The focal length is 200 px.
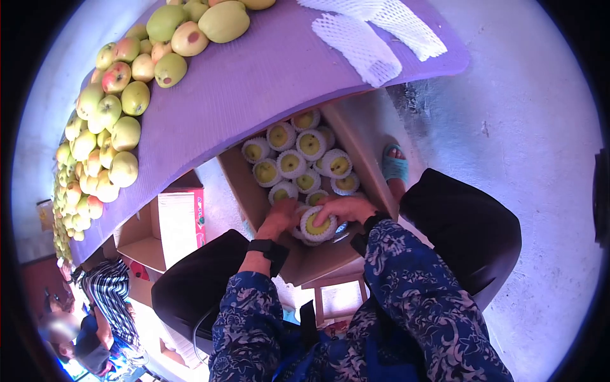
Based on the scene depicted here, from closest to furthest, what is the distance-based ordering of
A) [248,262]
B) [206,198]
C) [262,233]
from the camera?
[248,262]
[262,233]
[206,198]

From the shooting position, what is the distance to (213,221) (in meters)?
0.703

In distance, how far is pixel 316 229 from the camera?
43.0cm

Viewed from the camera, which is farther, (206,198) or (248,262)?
(206,198)

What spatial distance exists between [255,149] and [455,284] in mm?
552

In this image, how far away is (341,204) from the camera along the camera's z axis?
38.8 centimetres

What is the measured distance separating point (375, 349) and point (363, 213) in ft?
0.800

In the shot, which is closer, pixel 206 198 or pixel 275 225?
pixel 275 225

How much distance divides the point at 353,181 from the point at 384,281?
34.8 centimetres

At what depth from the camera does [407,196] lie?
46.9 cm

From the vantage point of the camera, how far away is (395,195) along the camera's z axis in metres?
0.513

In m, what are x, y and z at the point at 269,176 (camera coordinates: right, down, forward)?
(-0.111, -0.057, 0.518)

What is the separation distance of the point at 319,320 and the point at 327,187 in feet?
1.437

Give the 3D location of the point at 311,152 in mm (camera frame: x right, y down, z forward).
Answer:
(2, -119, 515)

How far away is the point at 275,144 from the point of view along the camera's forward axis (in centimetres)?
54.7

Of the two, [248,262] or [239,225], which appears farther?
[239,225]

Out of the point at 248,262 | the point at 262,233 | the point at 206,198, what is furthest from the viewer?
the point at 206,198

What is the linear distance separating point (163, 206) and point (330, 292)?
2.104ft

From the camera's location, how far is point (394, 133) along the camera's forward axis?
0.599 meters

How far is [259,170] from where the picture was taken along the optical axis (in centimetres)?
51.9

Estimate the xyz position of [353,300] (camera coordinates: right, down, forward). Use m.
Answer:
(0.162, 0.395, 0.665)

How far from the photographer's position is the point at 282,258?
0.385 m

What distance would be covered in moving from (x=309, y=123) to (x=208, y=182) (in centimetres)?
46.4
